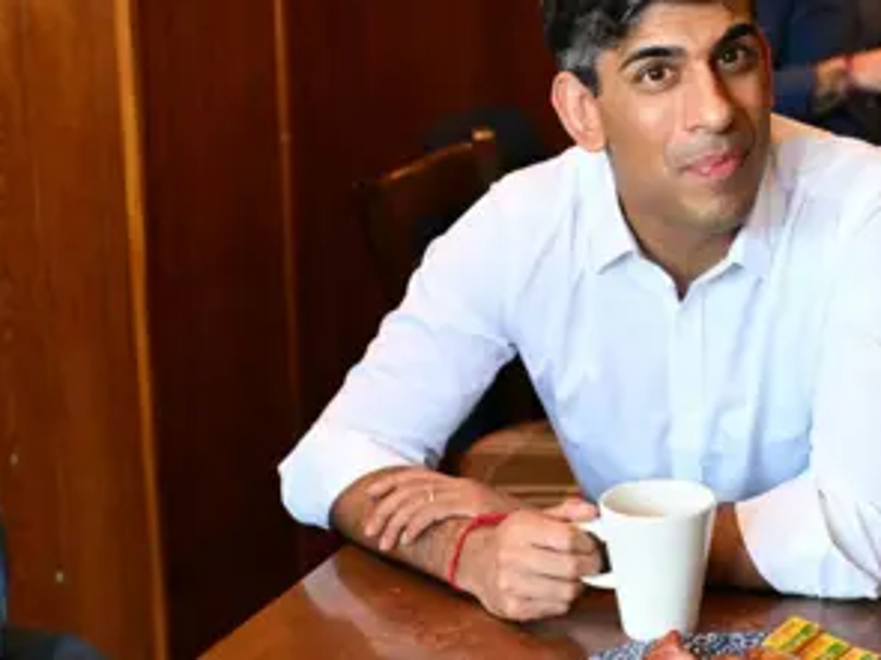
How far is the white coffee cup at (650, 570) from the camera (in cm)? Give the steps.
Edges: (650, 479), (650, 641)
Physical span ≈ 12.7 cm
Span in the image = 641 − 479 = 162 px
Focal length ≈ 2000 px
Distance from the camera = focal length × physical span ÷ span in the image = 2000 × 12.7 ÷ 162 = 156.8 cm
